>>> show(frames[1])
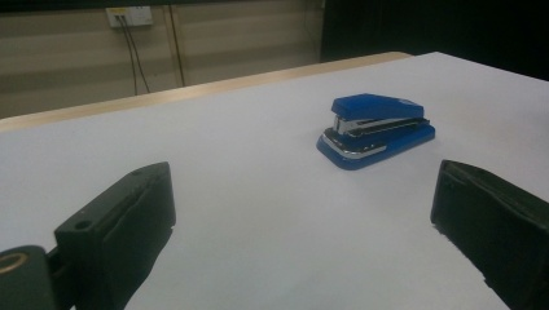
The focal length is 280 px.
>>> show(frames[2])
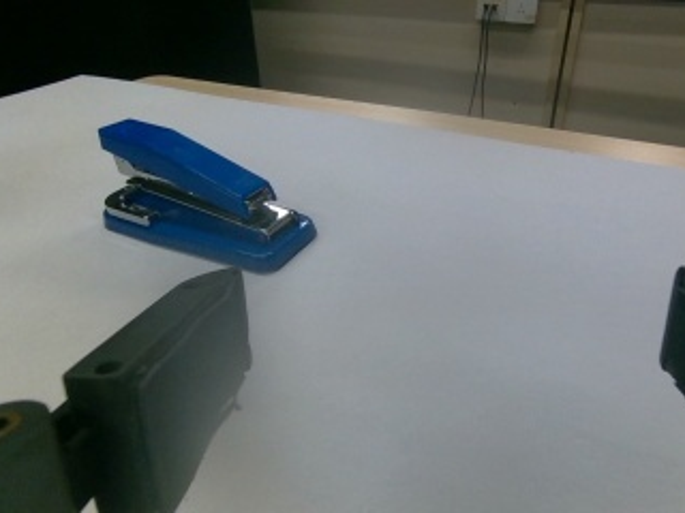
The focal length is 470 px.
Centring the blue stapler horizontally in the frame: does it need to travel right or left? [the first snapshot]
left
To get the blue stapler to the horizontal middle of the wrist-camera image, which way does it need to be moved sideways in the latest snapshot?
right
